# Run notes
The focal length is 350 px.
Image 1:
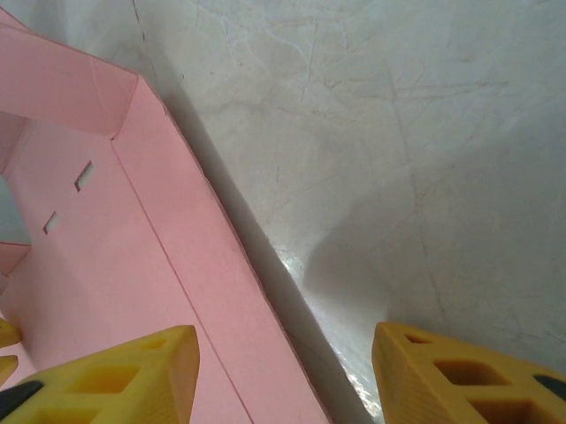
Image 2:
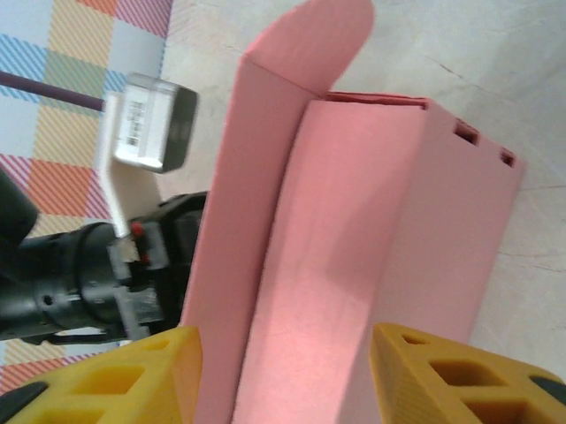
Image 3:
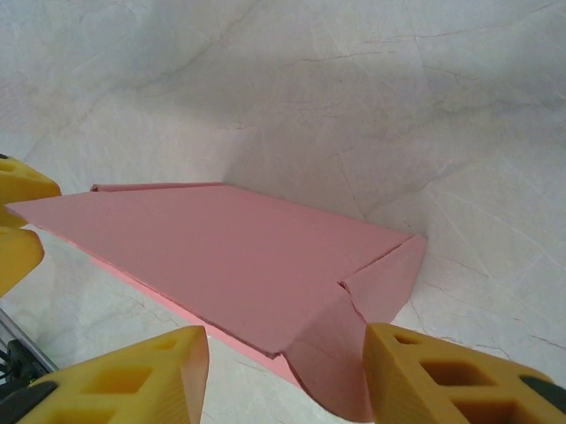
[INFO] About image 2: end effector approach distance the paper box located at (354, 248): 0.9 inches
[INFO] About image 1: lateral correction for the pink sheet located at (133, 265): left
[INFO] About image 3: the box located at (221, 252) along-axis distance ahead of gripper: 1.4 inches
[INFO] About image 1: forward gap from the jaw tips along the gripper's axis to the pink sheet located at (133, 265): 2.3 inches
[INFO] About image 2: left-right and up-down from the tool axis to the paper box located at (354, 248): right: 0.8 inches and up: 0.6 inches
